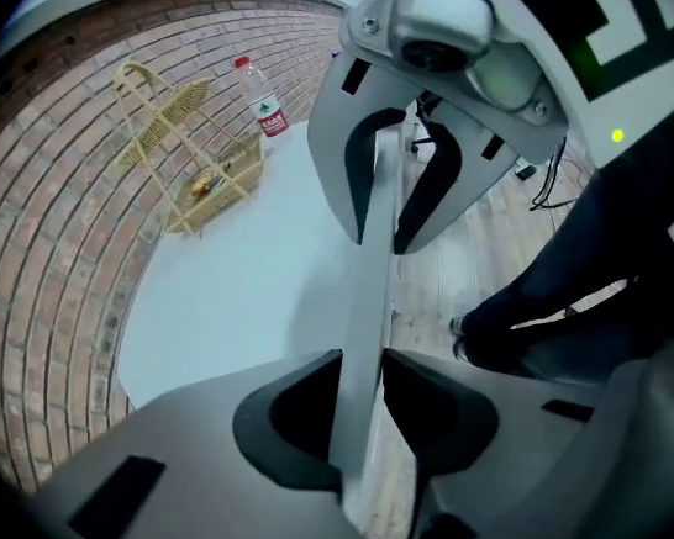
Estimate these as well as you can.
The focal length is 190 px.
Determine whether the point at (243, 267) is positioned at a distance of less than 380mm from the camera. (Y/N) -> Y
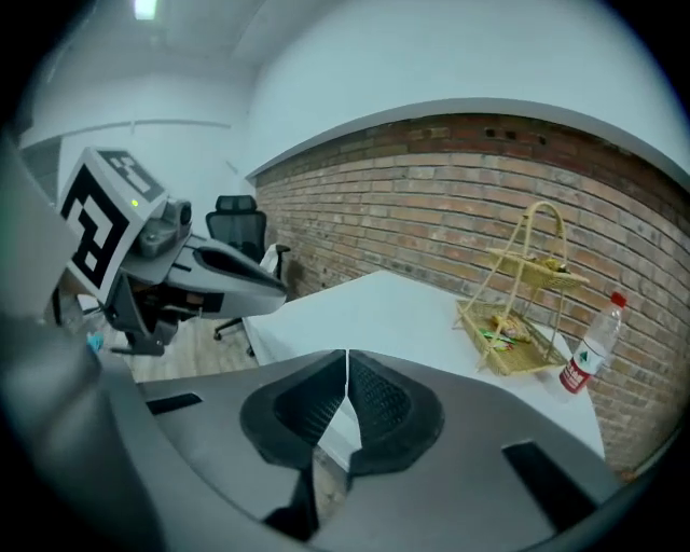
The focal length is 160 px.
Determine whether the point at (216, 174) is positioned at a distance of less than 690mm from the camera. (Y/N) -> N
